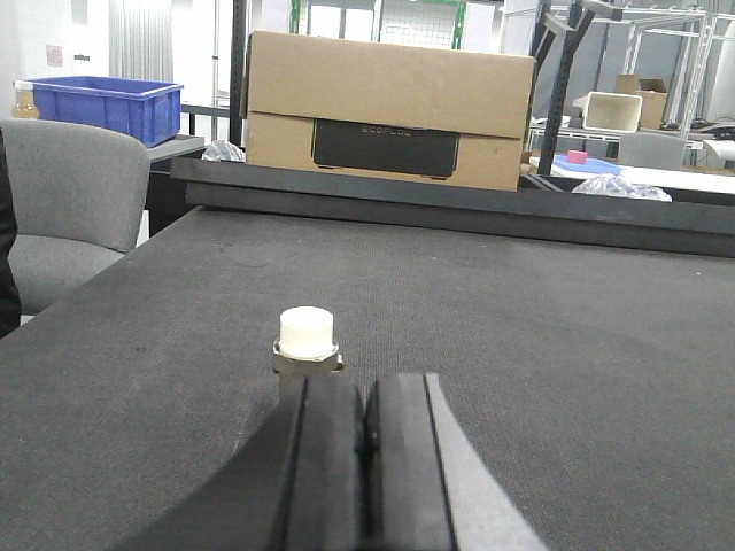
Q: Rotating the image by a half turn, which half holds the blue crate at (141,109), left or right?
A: right
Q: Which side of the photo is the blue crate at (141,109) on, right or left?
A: left
